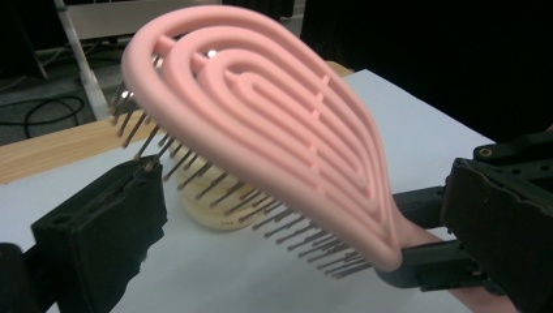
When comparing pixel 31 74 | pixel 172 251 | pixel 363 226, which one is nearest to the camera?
pixel 363 226

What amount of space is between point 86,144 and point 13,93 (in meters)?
1.491

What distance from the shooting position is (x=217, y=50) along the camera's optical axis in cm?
7.8

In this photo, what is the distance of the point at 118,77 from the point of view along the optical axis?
5.277 ft

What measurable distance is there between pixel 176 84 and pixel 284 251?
24.7cm

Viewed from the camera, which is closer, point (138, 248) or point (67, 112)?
point (138, 248)

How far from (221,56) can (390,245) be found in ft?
0.245

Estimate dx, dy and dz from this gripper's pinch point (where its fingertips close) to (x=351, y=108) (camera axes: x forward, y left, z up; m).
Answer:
(0.003, -0.021, 0.027)

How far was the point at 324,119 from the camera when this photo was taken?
9.6cm

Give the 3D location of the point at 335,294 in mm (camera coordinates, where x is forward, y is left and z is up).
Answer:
(255, -53, -124)

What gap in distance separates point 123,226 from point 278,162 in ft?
0.163

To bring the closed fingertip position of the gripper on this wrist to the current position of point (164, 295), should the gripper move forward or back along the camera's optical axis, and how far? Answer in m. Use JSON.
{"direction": "forward", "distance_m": 0.125}

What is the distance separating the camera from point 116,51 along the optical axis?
182.0 cm

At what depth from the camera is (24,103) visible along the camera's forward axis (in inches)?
53.38

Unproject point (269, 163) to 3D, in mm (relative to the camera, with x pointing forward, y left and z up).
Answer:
(63, 2, -2)

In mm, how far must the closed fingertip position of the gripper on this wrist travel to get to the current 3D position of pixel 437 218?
70

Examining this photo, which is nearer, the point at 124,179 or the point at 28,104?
the point at 124,179

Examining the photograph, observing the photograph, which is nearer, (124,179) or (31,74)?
(124,179)

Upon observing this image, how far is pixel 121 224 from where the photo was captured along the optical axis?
79 millimetres

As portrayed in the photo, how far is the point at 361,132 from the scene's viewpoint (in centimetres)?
11.2

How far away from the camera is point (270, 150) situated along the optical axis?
0.065 m

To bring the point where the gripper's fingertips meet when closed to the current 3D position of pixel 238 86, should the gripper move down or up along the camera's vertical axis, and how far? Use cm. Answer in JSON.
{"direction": "up", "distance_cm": 2.6}

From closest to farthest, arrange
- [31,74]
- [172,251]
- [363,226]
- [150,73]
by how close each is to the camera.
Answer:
1. [150,73]
2. [363,226]
3. [172,251]
4. [31,74]

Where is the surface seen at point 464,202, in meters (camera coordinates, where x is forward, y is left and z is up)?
(0.095, -0.063, -0.015)

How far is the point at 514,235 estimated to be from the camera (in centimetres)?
7.7

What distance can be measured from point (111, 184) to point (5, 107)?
69.21 inches

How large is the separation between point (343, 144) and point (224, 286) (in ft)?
0.676
